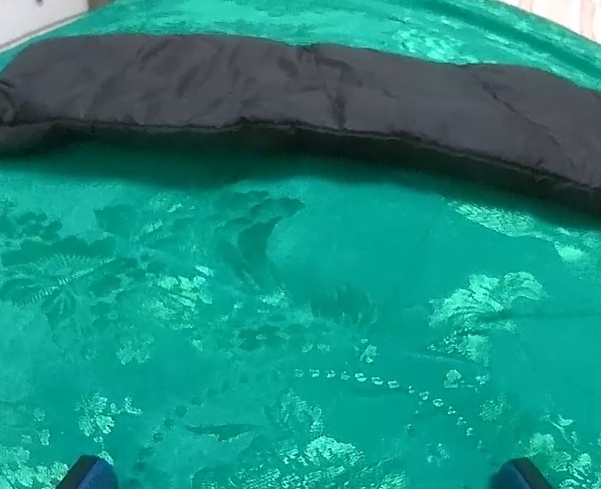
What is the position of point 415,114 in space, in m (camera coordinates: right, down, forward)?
(0.049, -0.058, 0.186)

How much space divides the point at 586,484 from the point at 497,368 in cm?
4.6

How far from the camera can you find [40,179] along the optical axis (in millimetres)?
190

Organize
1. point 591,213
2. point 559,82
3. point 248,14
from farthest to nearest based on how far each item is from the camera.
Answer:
point 248,14, point 559,82, point 591,213

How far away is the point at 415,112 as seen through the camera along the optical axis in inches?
7.37

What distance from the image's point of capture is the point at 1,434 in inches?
3.93

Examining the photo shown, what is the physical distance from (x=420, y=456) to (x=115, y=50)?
254 mm

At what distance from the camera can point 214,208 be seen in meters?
0.175

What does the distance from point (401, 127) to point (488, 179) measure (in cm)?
4.3

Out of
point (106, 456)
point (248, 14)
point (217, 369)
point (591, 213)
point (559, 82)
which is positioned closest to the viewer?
point (106, 456)

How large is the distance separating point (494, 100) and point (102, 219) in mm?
202

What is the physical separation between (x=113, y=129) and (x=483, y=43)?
444 mm

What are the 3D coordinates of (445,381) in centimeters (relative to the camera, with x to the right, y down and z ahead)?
(4.2, 3.9, 12.1)

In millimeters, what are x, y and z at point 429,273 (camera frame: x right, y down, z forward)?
(44, 9, 150)

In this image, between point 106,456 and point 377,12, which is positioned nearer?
point 106,456

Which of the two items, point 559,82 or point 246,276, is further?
point 559,82

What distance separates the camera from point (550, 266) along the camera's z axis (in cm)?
15.7

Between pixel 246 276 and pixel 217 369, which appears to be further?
pixel 246 276

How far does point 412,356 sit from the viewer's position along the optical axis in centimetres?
12.7

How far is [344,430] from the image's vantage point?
0.109m

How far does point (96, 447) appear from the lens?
101 millimetres

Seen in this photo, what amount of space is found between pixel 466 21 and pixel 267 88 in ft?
1.651

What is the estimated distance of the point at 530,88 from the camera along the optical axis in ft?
0.822
